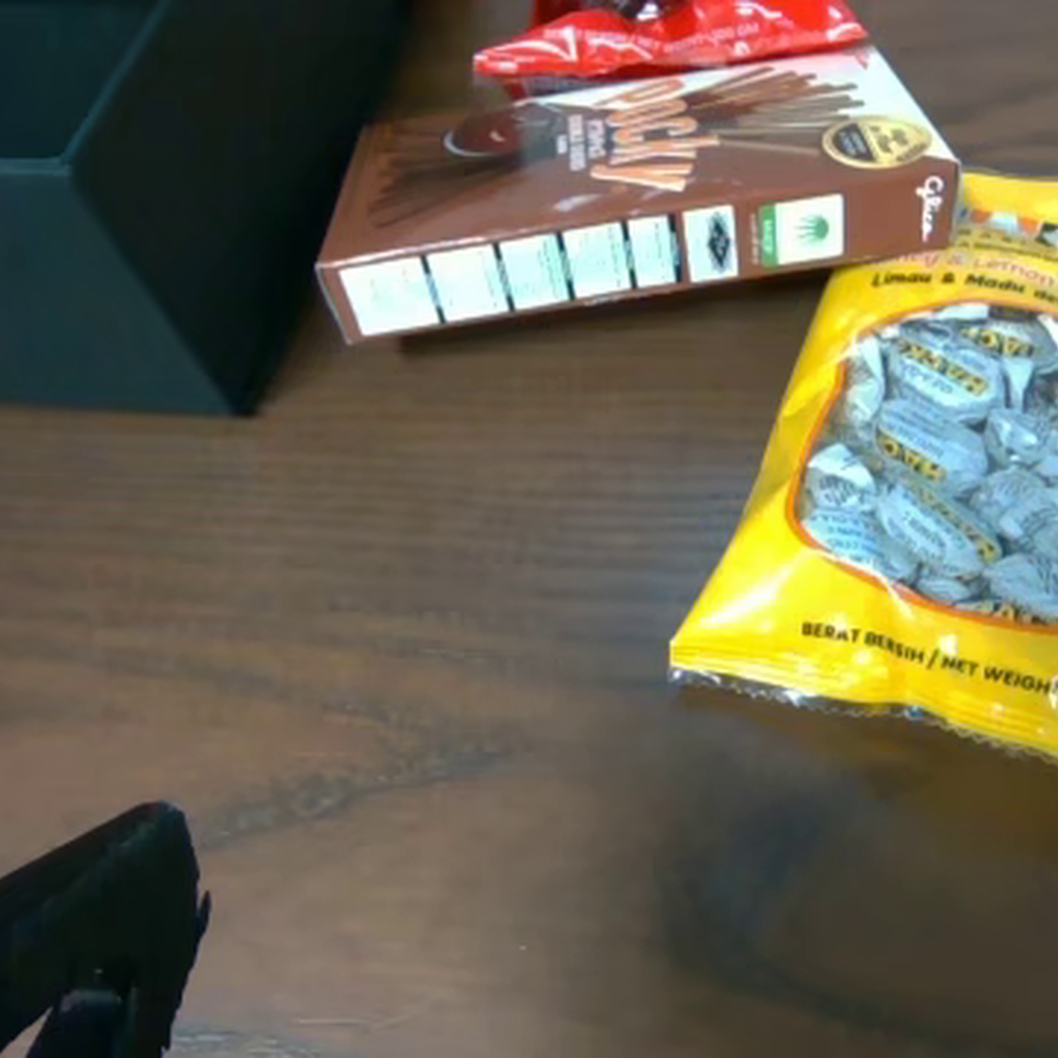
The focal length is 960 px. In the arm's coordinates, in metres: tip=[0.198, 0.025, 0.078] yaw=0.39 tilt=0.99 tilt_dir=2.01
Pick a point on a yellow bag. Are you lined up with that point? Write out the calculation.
Yellow bag: at (977, 577)
Going straight down, the gripper lands at: (679, 983)
Gap right in the image ≈ 0.057 m
Gap up in the image ≈ 0.066 m
Image right, in the arm's axes = (cos(yaw), sin(yaw)) = (cos(0.39), sin(0.39)) = (0.925, 0.380)
Image up, in the arm's axes = (-sin(yaw), cos(yaw)) = (-0.380, 0.925)
Move = gap right * image right + gap up * image up = 0.057 * (0.925, 0.380) + 0.066 * (-0.380, 0.925) = (0.028, 0.083) m
Target = tip + move = (0.198, 0.025) + (0.028, 0.083) = (0.226, 0.108) m
Distance to move = sqrt(0.028^2 + 0.083^2) = 0.088 m
Lined up (within 0.02 m)? 0.088 >= 0.02, so no
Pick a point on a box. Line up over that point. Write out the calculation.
Box: at (662, 186)
Going straight down, the gripper lands at: (679, 983)
Gap right in the image ≈ 0.000 m
Gap up in the image ≈ 0.161 m
Image right, in the arm's axes = (cos(yaw), sin(yaw)) = (cos(0.39), sin(0.39)) = (0.925, 0.380)
Image up, in the arm's axes = (-sin(yaw), cos(yaw)) = (-0.380, 0.925)
Move = gap right * image right + gap up * image up = 0.000 * (0.925, 0.380) + 0.161 * (-0.380, 0.925) = (-0.061, 0.149) m
Target = tip + move = (0.198, 0.025) + (-0.061, 0.149) = (0.137, 0.174) m
Distance to move = sqrt((-0.061)^2 + 0.149^2) = 0.161 m
Already lined up (within 0.02 m)? 0.161 >= 0.02, so no
